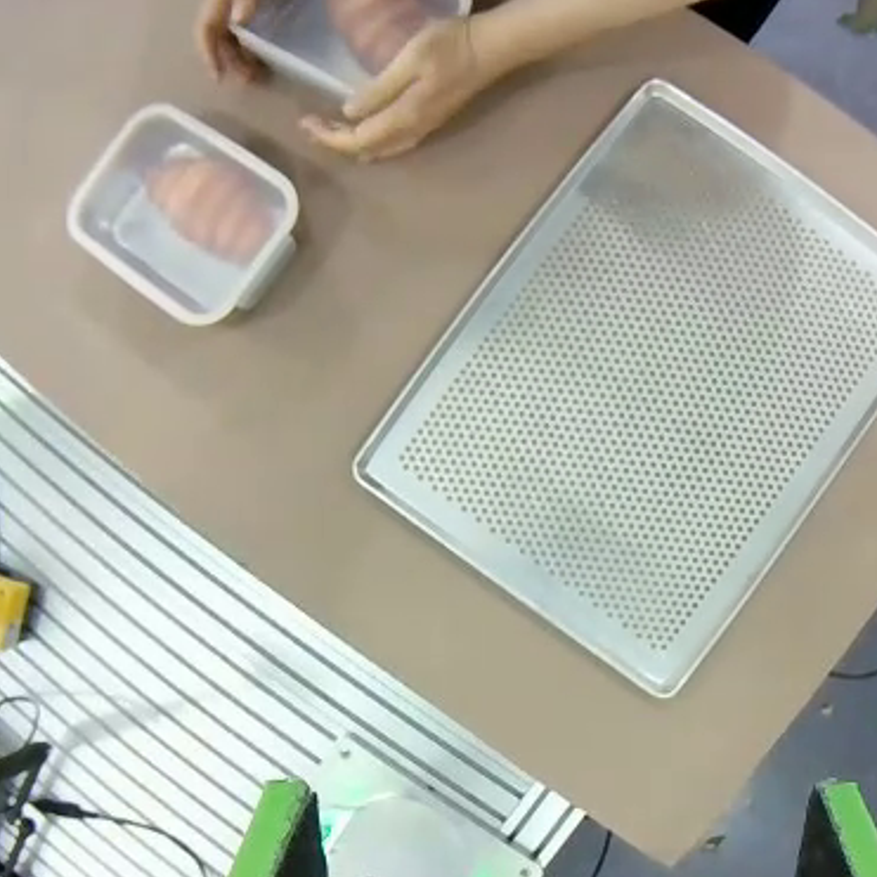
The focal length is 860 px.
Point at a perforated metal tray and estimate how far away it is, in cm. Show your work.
Pixel: (653, 377)
Endpoints: (494, 267), (816, 500)
Size in the image = √((816 - 494)² + (500 - 267)²) = 397 px
True size ≈ 30.9 cm
Depth = focal length · true size / size in the image = 860 · 30.9 / 397 = 66.9 cm
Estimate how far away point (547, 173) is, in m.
0.64
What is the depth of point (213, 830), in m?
0.82
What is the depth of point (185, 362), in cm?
64.9
